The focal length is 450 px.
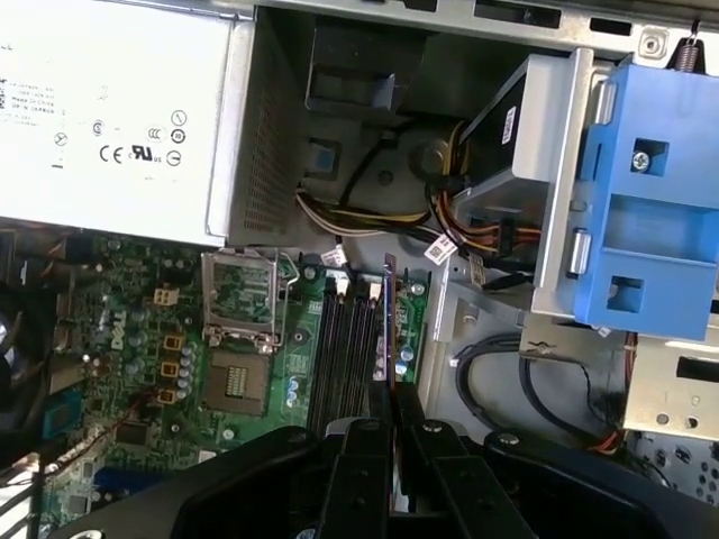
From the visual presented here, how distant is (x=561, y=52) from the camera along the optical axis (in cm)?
14.4

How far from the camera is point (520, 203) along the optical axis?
0.677 ft

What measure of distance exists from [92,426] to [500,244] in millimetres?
298

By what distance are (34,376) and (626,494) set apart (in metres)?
0.28

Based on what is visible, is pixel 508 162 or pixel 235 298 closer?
pixel 508 162

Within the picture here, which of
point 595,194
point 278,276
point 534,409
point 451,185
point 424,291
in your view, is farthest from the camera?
point 534,409

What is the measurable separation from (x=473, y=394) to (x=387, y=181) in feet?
0.53

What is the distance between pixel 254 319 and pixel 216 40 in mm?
186

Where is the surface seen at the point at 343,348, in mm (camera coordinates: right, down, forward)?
(-11, 49, 293)

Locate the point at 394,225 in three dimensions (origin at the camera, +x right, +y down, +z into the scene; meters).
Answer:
(0.023, -0.033, 0.293)

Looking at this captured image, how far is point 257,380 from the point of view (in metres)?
0.30

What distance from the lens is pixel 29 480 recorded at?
298mm

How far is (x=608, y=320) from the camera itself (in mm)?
141

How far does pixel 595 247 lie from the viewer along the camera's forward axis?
14.1cm

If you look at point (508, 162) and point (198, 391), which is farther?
point (198, 391)

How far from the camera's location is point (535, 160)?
0.15 meters

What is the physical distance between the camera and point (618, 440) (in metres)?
0.26

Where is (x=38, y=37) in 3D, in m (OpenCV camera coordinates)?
(-0.108, -0.080, 0.148)

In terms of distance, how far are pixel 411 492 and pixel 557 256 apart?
0.09 metres

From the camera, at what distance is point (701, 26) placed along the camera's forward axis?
0.14 m

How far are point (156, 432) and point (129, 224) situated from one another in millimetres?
207

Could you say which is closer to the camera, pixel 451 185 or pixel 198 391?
pixel 451 185

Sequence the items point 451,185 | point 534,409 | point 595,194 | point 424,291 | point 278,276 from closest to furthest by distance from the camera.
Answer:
point 595,194 → point 451,185 → point 278,276 → point 424,291 → point 534,409
